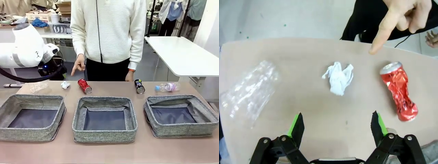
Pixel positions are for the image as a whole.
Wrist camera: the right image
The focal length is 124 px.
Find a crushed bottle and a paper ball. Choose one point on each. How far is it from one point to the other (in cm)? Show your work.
Crushed bottle: pixel (248, 90), depth ≈ 23.2 cm
Paper ball: pixel (338, 79), depth ≈ 22.9 cm
Difference in the image plane ≈ 19.7 cm
Depth difference = 23.2 - 22.9 = 0.3 cm
Distance = √(difference in the image plane² + depth difference²) = √(19.7² + 0.3²) = 19.7 cm
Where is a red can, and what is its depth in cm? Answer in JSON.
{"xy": [398, 92], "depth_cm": 22.6}
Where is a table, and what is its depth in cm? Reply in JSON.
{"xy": [304, 48], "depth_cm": 24.3}
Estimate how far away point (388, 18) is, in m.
0.14
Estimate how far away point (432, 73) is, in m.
0.28
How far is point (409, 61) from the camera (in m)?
0.27
